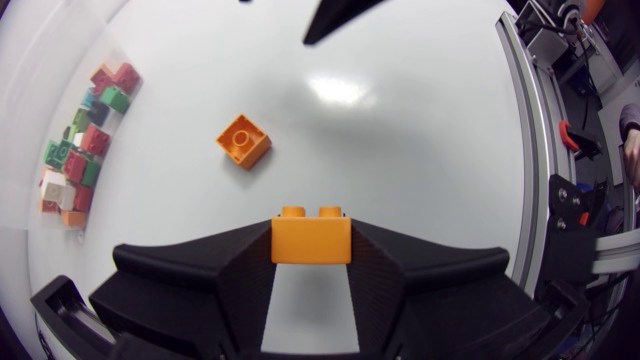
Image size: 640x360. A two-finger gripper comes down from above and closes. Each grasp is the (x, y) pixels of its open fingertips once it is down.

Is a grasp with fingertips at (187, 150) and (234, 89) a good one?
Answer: No

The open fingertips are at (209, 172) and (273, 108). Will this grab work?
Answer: Yes

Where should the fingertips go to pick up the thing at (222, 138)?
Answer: [[229, 166], [268, 127]]

